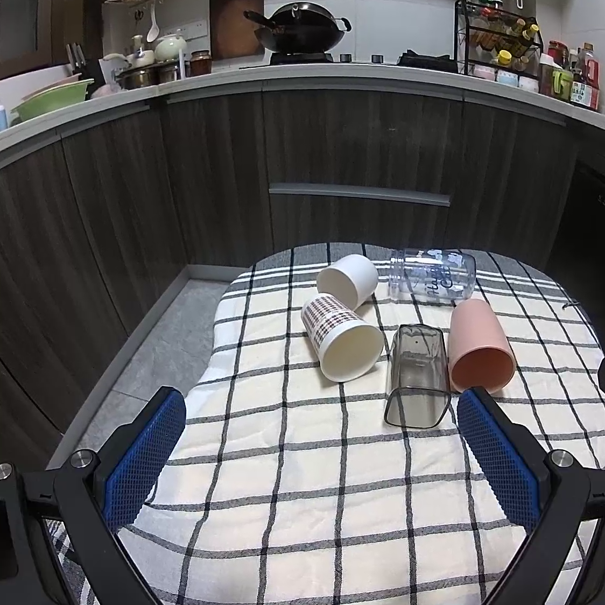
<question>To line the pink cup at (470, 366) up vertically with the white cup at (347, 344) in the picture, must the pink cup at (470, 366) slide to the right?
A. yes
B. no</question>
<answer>B. no</answer>
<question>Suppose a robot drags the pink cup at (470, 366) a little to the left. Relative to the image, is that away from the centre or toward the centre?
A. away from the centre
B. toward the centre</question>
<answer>B. toward the centre</answer>
